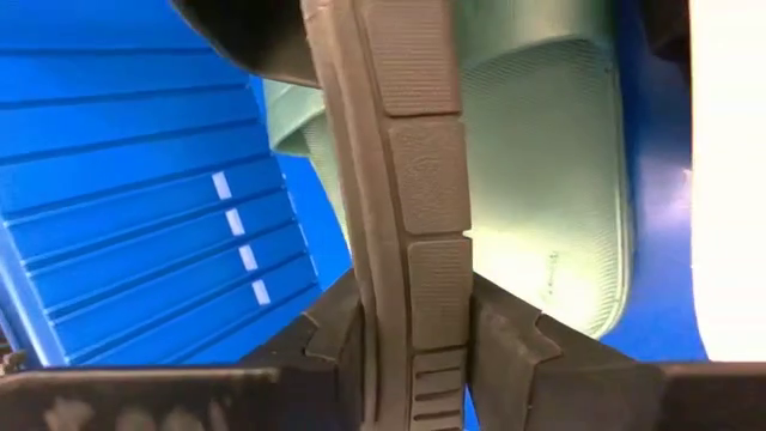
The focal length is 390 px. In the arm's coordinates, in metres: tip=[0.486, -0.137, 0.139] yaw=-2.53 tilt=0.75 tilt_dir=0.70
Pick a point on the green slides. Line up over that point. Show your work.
Green slides: pixel (545, 180)
Spot straight below the gripper: (554, 191)
Offset right in the picture ≈ -0.005 m
Offset up in the picture ≈ 0.005 m
Picture right, in the arm's axes = (cos(yaw), sin(yaw)) = (cos(-2.53), sin(-2.53)) = (-0.819, -0.574)
Picture up, in the arm's axes = (-sin(yaw), cos(yaw)) = (0.574, -0.819)
Move = offset right × picture right + offset up × picture up = -0.005 × (-0.819, -0.574) + 0.005 × (0.574, -0.819) = (0.007, -0.001) m
Target = tip + move = (0.486, -0.137) + (0.007, -0.001) = (0.493, -0.138) m
Distance to move = √(0.007² + (-0.001)²) = 0.007 m
Already lined up (within 0.02 m)? 0.007 < 0.02, so yes
